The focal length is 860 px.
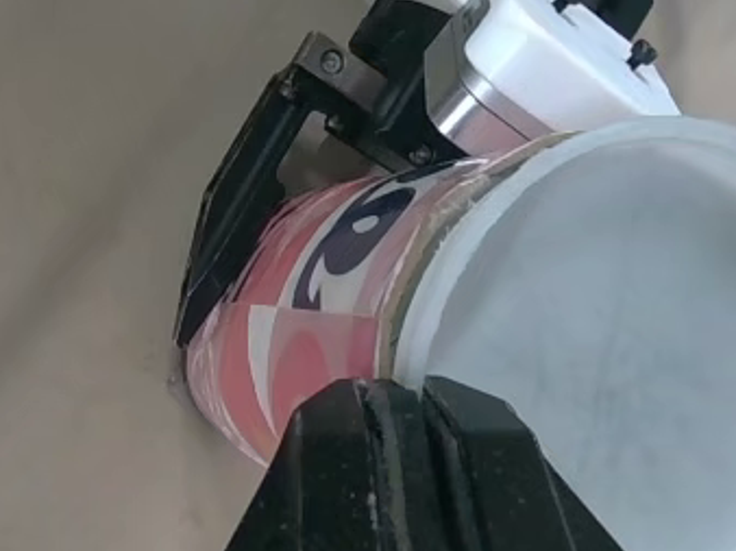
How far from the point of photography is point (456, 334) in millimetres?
117

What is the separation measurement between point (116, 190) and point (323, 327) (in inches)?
4.84

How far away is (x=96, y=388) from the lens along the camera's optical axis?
227mm

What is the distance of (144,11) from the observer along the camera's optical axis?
0.234 metres

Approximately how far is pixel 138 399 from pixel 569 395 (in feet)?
0.472

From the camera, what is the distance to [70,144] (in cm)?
22.6

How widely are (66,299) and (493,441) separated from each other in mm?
176

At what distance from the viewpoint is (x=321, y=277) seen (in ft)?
0.455

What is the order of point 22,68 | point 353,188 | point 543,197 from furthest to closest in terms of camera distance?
point 22,68 > point 353,188 > point 543,197

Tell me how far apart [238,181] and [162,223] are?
0.045 m

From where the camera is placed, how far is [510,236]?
116 mm

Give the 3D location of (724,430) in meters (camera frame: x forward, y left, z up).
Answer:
(0.124, -0.051, -0.022)

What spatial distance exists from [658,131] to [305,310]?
0.196 ft

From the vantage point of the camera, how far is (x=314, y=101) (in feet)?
0.667

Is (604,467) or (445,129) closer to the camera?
(604,467)

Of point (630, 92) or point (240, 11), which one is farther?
point (240, 11)

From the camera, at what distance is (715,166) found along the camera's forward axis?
0.384 ft

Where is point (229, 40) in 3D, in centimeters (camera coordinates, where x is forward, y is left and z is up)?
(24.3, 3.9, 6.6)

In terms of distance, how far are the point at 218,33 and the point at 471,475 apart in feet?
0.650

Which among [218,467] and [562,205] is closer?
[562,205]

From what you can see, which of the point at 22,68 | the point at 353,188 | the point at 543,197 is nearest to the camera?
the point at 543,197

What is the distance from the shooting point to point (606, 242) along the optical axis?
4.75 inches

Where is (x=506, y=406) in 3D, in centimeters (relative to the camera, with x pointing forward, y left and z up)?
(8.4, -1.3, -1.3)
